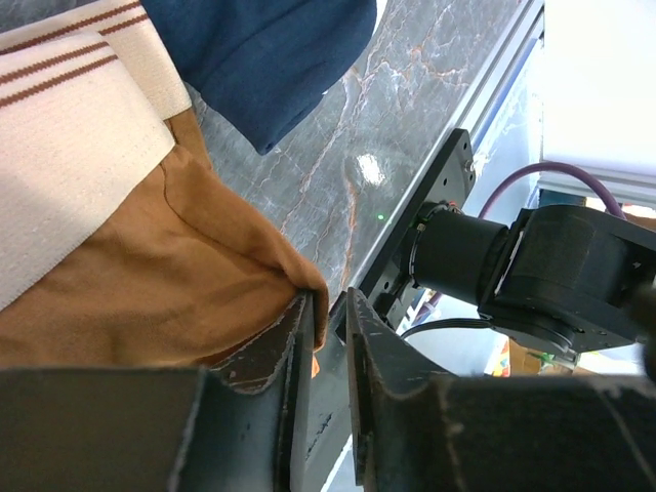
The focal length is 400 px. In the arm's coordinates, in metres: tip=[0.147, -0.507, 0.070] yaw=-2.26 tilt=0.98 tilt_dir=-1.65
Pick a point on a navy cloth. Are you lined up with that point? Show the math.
Navy cloth: at (260, 60)
Where the gripper would land if it went straight down: (244, 264)
Gap right in the picture ≈ 0.001 m
Gap up in the picture ≈ 0.082 m
Picture right, in the arm's axes = (cos(yaw), sin(yaw)) = (cos(-2.26), sin(-2.26)) = (-0.636, -0.772)
Picture up, in the arm's axes = (-sin(yaw), cos(yaw)) = (0.772, -0.636)
Move = gap right × picture right + gap up × picture up = 0.001 × (-0.636, -0.772) + 0.082 × (0.772, -0.636) = (0.063, -0.053) m
Target = tip + move = (0.147, -0.507) + (0.063, -0.053) = (0.210, -0.560) m
Distance to move = √(0.063² + (-0.053)²) = 0.082 m
Lined up (within 0.02 m)? 0.082 ≥ 0.02, so no
